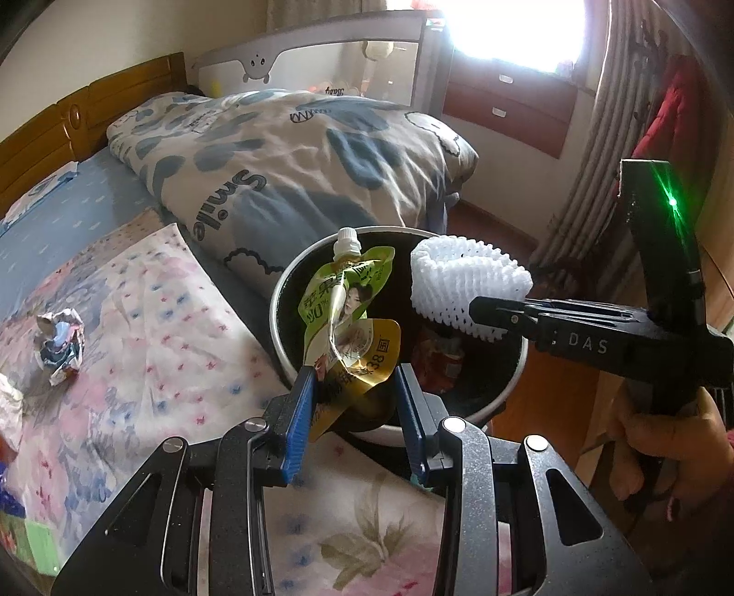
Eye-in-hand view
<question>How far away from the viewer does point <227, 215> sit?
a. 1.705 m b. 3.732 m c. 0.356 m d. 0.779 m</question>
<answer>c</answer>
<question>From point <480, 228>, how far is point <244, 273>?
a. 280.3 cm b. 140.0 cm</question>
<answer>b</answer>
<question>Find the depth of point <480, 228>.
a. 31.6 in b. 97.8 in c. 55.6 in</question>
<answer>c</answer>
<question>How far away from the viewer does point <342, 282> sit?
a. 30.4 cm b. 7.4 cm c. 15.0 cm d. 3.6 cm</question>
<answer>c</answer>
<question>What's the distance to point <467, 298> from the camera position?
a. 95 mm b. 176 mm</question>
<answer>b</answer>
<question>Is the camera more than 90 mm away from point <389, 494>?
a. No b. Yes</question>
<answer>b</answer>
